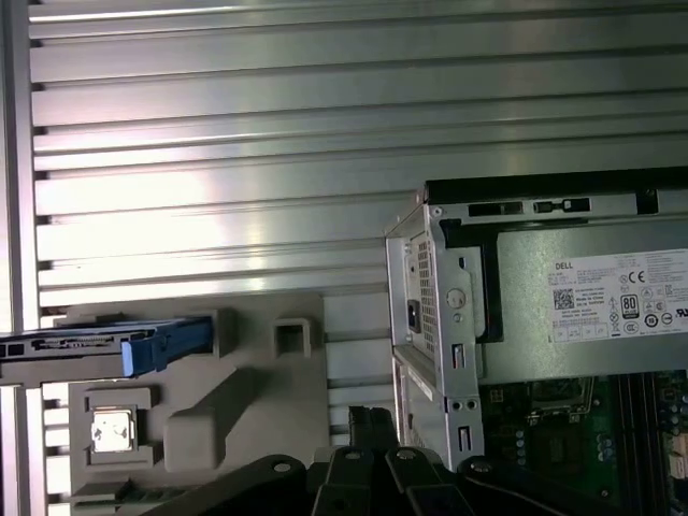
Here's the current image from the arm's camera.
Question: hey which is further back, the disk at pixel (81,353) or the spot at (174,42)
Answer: The spot at (174,42) lies farther out.

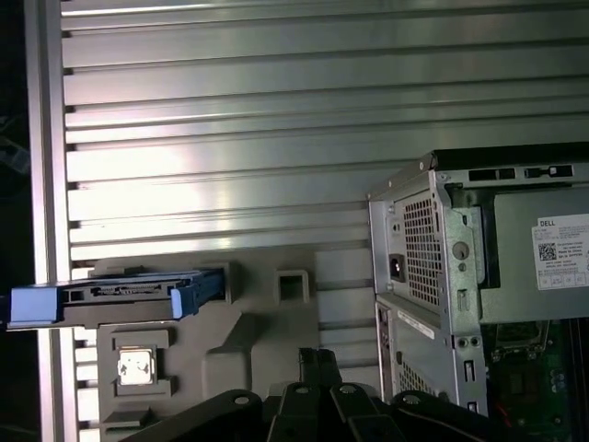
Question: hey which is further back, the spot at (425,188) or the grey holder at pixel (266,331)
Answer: The grey holder at pixel (266,331) lies farther out.

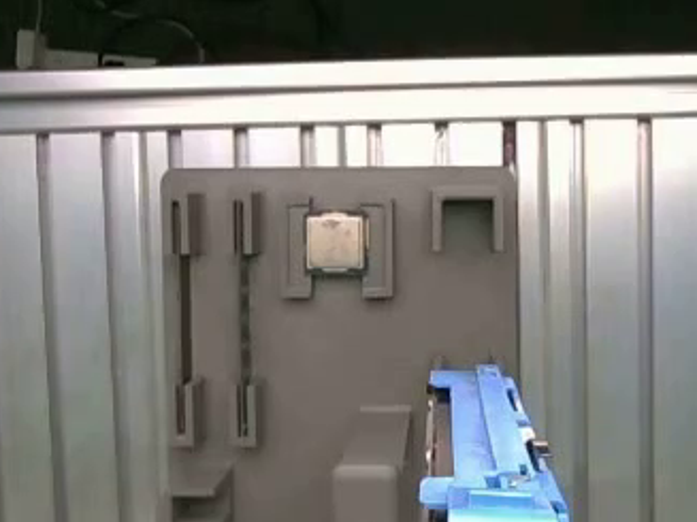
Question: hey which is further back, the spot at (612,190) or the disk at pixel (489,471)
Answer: The spot at (612,190) lies farther out.

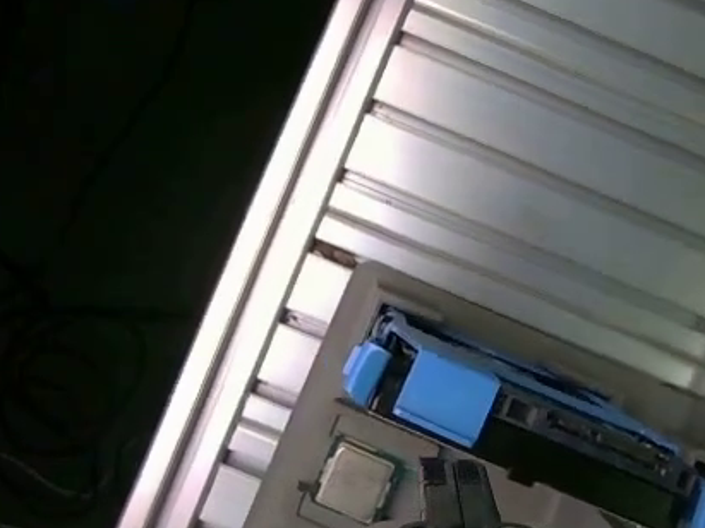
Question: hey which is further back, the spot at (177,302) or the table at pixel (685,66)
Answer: The spot at (177,302) lies farther out.

